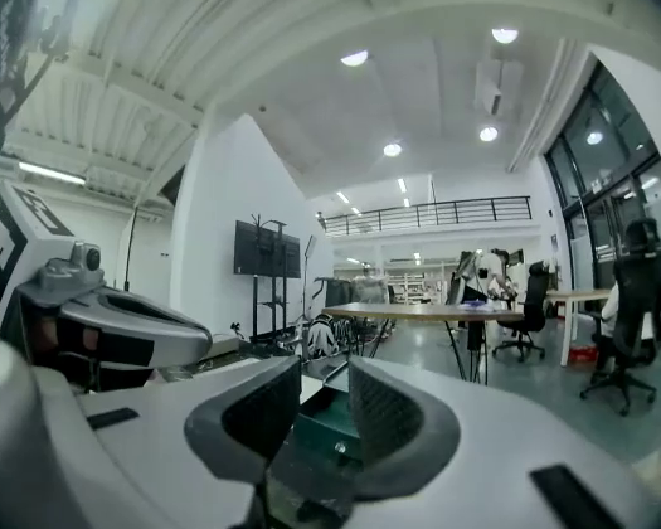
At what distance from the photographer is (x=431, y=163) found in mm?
5445

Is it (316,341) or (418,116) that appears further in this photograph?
(418,116)

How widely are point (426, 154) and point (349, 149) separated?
255.0 centimetres

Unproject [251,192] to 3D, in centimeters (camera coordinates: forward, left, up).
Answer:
(252.0, 114.4, 105.2)

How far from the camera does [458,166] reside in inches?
199.91

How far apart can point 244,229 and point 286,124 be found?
4.265 m

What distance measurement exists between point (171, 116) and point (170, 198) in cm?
180.1

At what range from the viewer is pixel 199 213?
110.8cm

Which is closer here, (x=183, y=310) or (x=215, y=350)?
(x=215, y=350)

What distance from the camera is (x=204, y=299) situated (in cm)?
113.4

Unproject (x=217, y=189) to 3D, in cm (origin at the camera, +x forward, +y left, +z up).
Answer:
(122.6, 83.9, 55.9)

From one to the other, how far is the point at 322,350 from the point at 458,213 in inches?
223.88

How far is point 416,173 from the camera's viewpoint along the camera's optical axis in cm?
579.6

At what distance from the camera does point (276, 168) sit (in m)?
3.097

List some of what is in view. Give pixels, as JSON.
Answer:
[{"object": "small round knob", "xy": [341, 447]}]

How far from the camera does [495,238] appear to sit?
4515mm

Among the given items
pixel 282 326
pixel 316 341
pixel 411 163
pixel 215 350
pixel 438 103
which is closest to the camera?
pixel 215 350

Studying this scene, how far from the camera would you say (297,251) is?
3.045m
